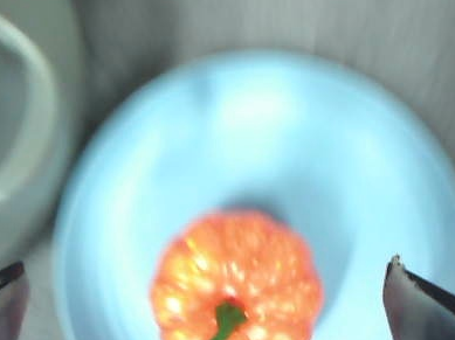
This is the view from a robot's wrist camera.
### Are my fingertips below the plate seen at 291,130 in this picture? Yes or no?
Yes.

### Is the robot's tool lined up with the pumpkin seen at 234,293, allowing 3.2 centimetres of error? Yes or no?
No.

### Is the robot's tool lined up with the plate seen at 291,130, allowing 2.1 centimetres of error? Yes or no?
No.

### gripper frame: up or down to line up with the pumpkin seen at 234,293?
Down.

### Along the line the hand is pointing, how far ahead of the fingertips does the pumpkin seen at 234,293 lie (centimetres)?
About 7.4 centimetres.

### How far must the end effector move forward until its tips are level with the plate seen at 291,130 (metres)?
About 0.157 metres.

